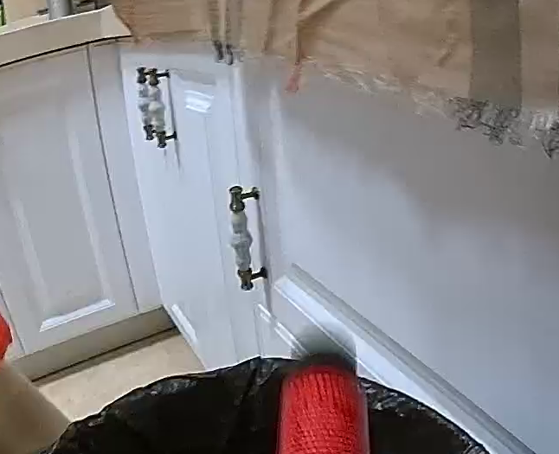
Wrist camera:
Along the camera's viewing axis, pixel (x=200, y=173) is 708 mm out.
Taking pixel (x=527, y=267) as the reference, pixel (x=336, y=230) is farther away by 172 mm.
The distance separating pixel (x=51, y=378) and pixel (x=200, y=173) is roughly 758 mm.
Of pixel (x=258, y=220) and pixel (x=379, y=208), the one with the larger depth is pixel (x=258, y=220).
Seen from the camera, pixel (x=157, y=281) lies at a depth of 1230 mm.
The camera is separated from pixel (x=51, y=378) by 1161 mm.
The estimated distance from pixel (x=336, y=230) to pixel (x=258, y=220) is 142 mm.
